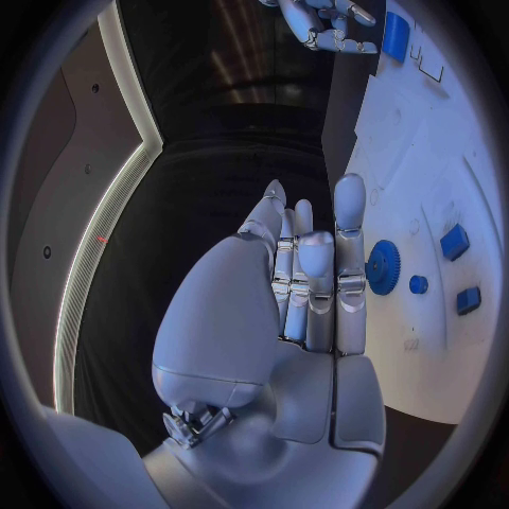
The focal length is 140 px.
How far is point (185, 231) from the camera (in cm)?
84.3
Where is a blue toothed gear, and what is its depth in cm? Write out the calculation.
Position in the image: (384, 264)
Edge pixels: (383, 240), (383, 295)
Apparent span = 295 − 240 = 55 px
Physical span ≈ 5.8 cm
Distance = focal length × physical span ÷ apparent span = 140 × 5.8 ÷ 55 = 14.8 cm
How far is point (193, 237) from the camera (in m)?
0.814
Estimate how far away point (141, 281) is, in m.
0.759
